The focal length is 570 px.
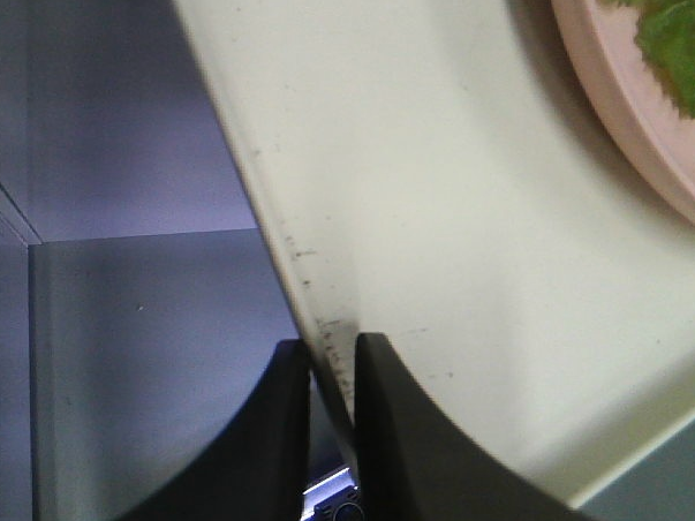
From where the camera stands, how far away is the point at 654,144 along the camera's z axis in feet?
0.49

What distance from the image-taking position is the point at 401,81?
0.14 m

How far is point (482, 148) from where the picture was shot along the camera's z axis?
15.3cm

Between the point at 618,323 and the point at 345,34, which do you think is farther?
the point at 618,323

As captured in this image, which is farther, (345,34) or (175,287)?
(175,287)

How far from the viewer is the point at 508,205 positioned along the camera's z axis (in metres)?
0.15

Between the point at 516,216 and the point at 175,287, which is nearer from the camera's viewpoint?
the point at 516,216

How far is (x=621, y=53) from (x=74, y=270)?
3.198 feet

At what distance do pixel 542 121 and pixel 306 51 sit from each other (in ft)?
0.23

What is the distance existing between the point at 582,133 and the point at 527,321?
5.6 cm

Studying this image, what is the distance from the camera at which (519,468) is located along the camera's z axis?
0.498ft

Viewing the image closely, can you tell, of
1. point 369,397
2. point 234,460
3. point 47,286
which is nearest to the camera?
point 234,460

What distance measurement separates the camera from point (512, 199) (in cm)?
15.6

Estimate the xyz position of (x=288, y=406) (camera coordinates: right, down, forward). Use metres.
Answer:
(-0.009, 0.022, 0.088)

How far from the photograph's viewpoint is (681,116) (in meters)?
0.17

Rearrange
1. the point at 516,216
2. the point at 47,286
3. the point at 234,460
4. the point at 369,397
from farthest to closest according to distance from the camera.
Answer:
1. the point at 47,286
2. the point at 516,216
3. the point at 369,397
4. the point at 234,460

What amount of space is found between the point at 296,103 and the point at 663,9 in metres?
0.11

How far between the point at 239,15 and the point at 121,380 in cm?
95.1

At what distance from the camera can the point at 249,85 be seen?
0.434 ft

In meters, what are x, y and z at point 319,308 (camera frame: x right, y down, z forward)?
(-0.007, 0.011, 0.137)

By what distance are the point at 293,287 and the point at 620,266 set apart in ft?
0.32

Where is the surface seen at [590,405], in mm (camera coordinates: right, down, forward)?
(66, 39, 161)

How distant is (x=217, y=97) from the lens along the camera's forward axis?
131 millimetres
